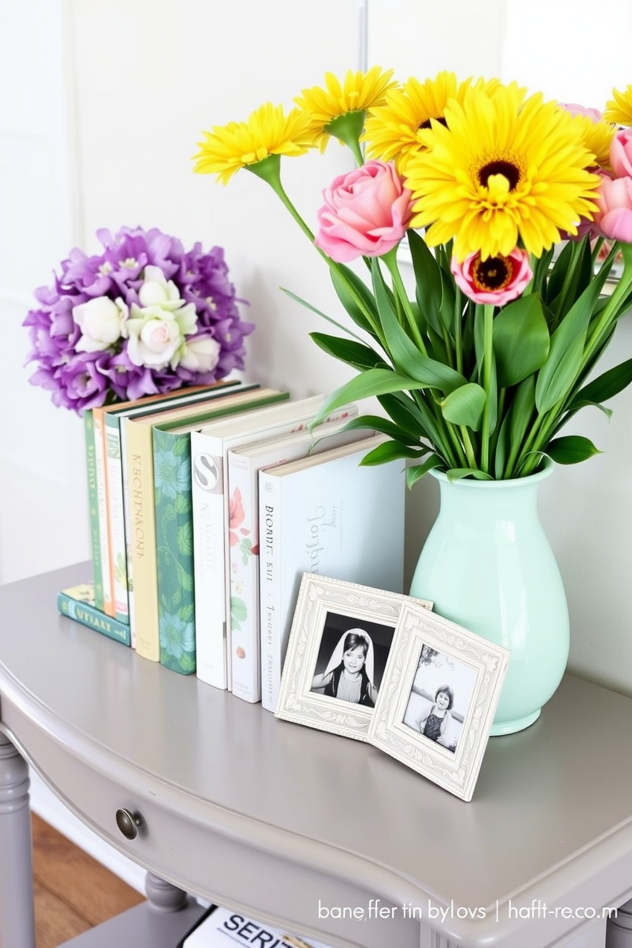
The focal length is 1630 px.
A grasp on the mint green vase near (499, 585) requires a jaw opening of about 0.1 m.
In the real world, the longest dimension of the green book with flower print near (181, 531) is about 0.2 m.
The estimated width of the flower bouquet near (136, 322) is 0.2 m.
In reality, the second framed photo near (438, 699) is 0.1 m wide.
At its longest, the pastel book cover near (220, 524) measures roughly 0.2 m.
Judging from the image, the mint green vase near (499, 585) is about 0.2 m long.
